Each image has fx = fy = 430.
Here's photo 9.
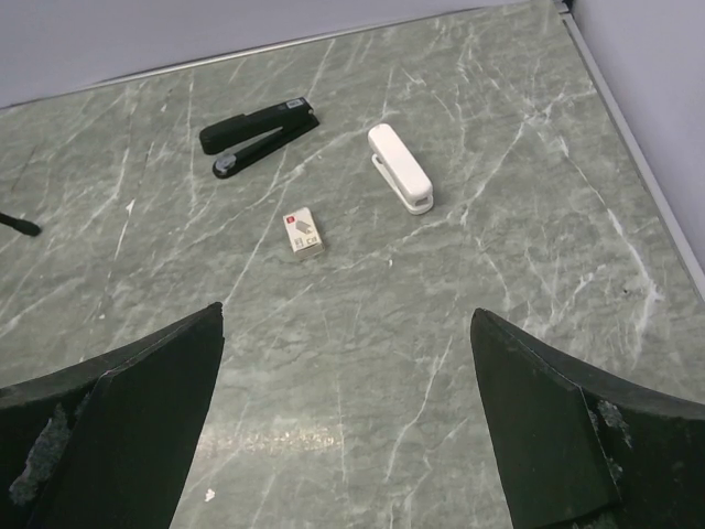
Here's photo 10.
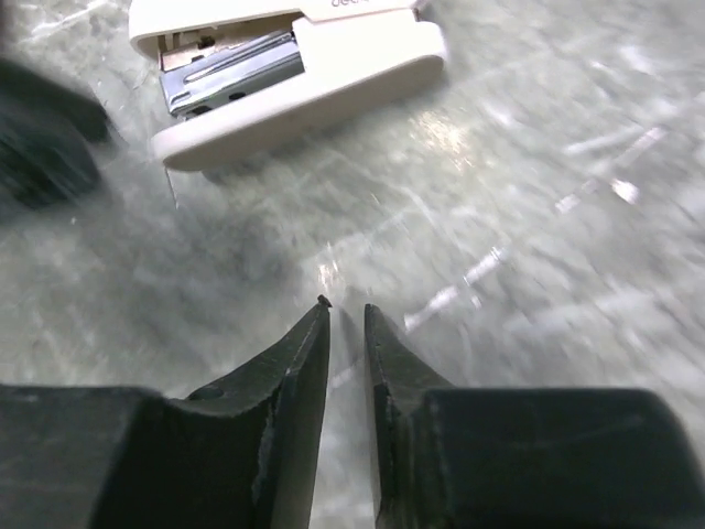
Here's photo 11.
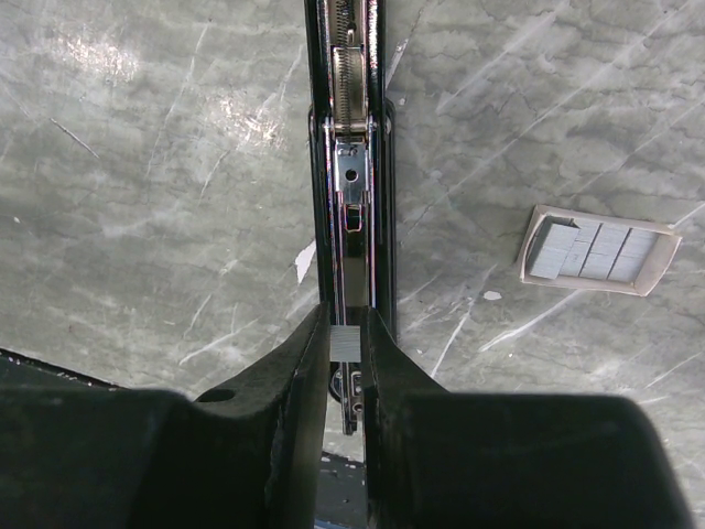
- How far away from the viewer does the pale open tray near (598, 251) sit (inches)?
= 7.2
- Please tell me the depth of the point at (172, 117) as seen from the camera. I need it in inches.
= 6.5
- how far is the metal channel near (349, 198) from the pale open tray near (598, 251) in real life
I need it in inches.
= 4.4
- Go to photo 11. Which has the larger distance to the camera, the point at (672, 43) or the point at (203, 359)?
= point at (203, 359)
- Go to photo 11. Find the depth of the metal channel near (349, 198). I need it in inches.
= 6.0
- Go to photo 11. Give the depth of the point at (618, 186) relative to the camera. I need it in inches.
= 6.9
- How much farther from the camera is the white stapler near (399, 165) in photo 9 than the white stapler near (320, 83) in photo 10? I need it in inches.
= 12.6
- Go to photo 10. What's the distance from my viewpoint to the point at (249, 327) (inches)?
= 6.8
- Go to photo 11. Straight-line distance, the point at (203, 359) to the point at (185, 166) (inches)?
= 4.0
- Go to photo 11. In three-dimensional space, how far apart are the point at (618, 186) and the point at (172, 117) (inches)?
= 7.1
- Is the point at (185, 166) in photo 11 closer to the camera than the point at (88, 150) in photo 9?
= yes
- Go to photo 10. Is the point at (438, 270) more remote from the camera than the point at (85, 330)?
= no
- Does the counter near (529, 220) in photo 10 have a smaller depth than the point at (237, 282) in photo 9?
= yes
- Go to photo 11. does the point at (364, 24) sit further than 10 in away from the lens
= no
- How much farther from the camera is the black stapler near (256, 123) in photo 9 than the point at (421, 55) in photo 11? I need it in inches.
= 15.0
